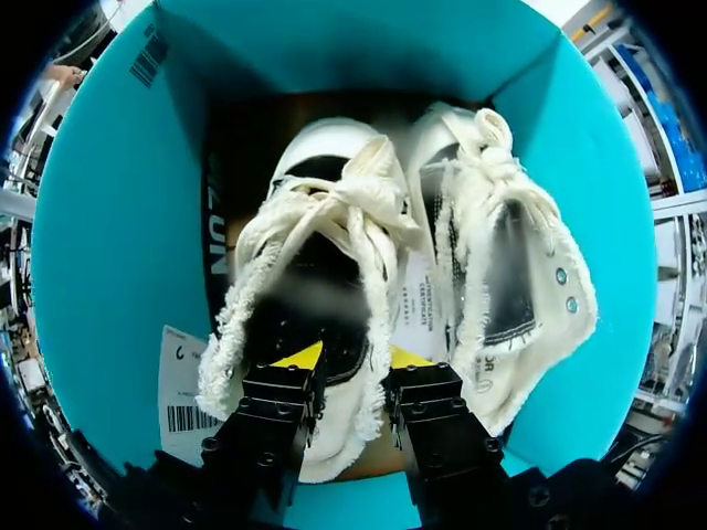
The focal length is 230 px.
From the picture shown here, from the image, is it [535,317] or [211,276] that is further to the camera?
[211,276]

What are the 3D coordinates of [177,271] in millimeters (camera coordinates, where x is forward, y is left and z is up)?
(97, 94, -5)

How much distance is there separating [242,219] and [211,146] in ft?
0.213

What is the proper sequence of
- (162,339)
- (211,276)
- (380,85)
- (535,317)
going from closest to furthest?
(162,339), (535,317), (211,276), (380,85)

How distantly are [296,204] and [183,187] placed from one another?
0.079 m

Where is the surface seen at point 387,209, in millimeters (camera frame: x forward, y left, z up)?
(101, -14, 24)

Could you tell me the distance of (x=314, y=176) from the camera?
114 mm

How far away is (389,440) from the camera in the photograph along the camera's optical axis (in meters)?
0.170

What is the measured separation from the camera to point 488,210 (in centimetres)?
9.6

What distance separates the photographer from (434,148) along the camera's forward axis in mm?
130

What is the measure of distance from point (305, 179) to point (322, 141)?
0.031m

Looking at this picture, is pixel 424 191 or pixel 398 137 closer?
pixel 424 191

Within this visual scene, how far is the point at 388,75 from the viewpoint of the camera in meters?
0.152

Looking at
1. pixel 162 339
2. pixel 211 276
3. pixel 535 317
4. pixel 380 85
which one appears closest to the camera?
pixel 162 339

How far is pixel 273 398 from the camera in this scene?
0.072 metres

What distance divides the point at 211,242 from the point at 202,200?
30 millimetres

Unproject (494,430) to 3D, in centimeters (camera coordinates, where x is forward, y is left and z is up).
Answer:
(13.0, -11.5, -13.9)

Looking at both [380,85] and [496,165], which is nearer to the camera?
[496,165]

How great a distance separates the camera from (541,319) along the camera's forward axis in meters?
0.103

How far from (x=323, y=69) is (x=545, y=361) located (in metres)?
0.276

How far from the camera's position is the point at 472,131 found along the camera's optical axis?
117 millimetres

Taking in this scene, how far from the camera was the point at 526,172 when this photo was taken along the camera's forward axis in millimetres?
151

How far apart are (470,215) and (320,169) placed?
0.255ft
